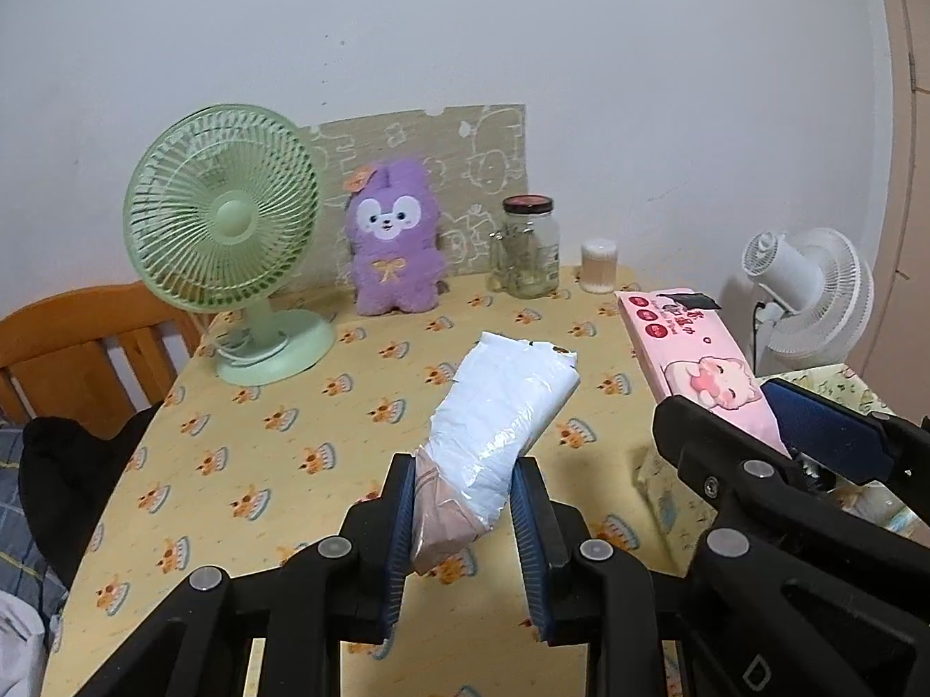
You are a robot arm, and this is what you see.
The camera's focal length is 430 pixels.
Input: Which direction, as seen by the camera, would carry the white plastic-wrapped soft pack near (511, 389) away from the green desk fan rather than toward it: left or right?
Output: Right
Input: Someone named the side of the green desk fan that the purple plush bunny is on and got it right. Which side did they name, left or right?
Output: Right
Input: Sliding the pink pack near (689, 355) straight sideways in the image until it meets the purple plush bunny, which direction would it travel: left or right?
Output: Left
Input: If objects are stored in an array ordered by image column, with index 0 at the left, which gets the last index: the white plastic-wrapped soft pack near (511, 389) or the pink pack near (689, 355)?
Output: The pink pack
Input: Suppose a radar at the camera lens pinged once. Would the echo off the purple plush bunny arrive after the echo off the pink pack near (689, 355)?
Output: Yes
Input: With two side-by-side cameras at this spot, which would have the bigger pixel offset between views: the pink pack near (689, 355) or the green desk fan?
Output: The pink pack
